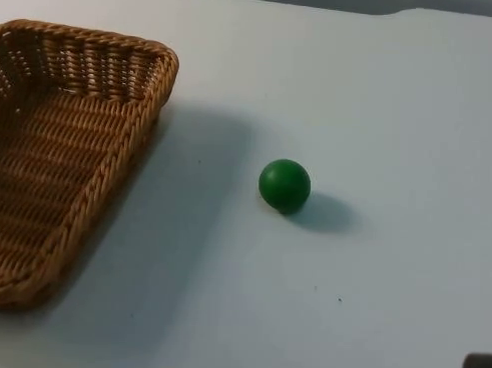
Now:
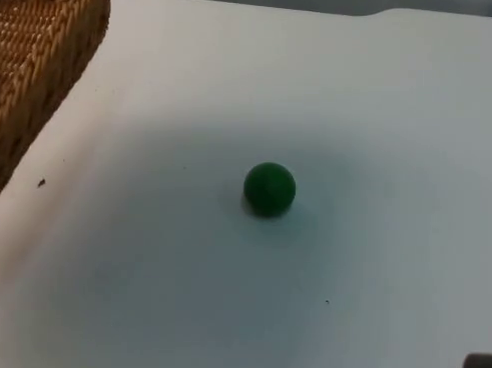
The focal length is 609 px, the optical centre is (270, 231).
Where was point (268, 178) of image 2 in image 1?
[283, 176]
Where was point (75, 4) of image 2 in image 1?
moved
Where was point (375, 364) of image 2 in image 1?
[387, 364]
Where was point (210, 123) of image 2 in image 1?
[227, 119]
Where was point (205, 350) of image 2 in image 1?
[218, 345]
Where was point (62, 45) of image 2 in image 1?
moved
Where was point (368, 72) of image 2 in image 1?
[385, 72]
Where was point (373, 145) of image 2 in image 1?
[389, 145]
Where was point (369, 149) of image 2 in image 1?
[385, 149]
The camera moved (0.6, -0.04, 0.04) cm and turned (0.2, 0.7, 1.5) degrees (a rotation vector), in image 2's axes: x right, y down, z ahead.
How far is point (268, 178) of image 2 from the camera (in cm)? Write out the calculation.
In image 1: (283, 176)
Lens distortion: small
With the camera's turn undone = (283, 176) rotated by (-0.2, -0.7, -1.5) degrees = (274, 178)
Parallax in x = 274 − 268 = 6 px, too small to triangulate
Depth by eye ≈ 48.9 cm
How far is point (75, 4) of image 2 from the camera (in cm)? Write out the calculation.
In image 1: it moved, so can't triangulate
Depth by eye ≈ 39.5 cm
